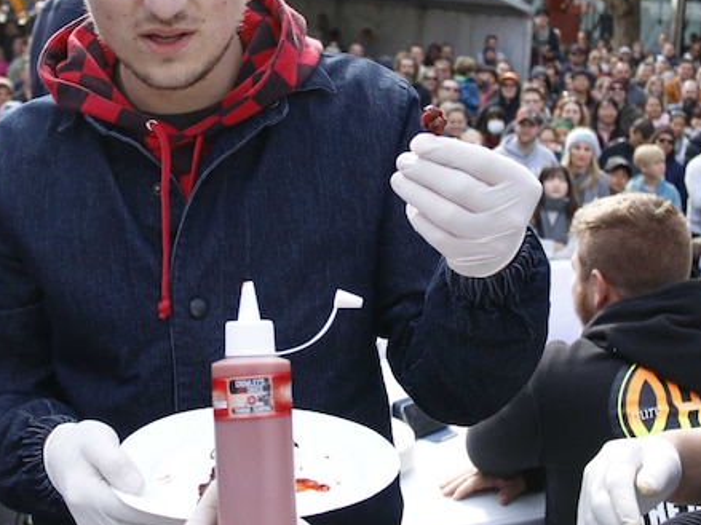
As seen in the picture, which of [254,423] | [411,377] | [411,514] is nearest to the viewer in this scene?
[254,423]

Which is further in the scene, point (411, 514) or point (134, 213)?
point (411, 514)

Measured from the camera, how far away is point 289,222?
60.4 inches

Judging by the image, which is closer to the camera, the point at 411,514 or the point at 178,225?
the point at 178,225

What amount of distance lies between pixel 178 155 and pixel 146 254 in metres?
0.15

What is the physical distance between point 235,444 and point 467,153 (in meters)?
0.43

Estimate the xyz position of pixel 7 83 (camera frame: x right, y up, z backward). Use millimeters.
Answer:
(-2948, 1534, -9722)

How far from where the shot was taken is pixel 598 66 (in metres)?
16.6

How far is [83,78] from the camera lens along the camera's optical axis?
5.27 feet

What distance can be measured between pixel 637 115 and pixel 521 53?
142 inches

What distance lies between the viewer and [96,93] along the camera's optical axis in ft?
5.21

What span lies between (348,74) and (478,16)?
14.8 meters

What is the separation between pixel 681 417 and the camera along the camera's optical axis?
2894 mm

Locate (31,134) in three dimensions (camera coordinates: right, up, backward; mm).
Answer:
(-456, 182, -1620)

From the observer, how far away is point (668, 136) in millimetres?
9613

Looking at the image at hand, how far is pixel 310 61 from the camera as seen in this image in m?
1.61

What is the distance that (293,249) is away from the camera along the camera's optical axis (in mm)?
1526

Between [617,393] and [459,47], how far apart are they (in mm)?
14123

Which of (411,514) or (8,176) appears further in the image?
(411,514)

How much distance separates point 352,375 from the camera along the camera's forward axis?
1585 millimetres

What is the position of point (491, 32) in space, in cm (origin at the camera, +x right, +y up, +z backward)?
(190, 312, -1567)

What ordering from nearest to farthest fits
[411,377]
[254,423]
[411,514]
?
[254,423]
[411,377]
[411,514]

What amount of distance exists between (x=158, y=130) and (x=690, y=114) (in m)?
11.8
